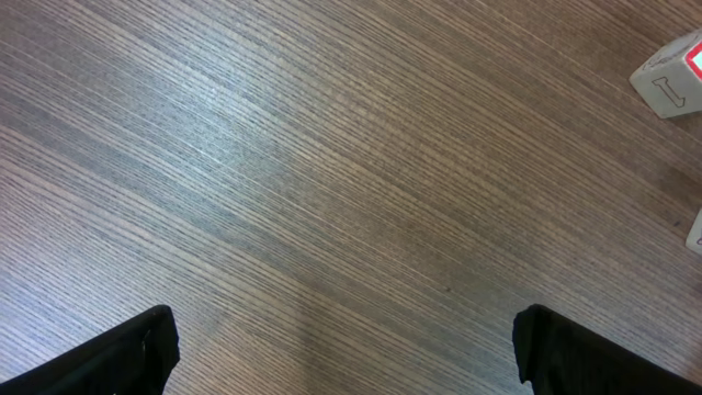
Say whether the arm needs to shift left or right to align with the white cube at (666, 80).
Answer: right
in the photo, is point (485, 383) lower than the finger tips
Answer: yes
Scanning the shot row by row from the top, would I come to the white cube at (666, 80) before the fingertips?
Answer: yes
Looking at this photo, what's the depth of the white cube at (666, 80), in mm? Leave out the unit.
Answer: 176
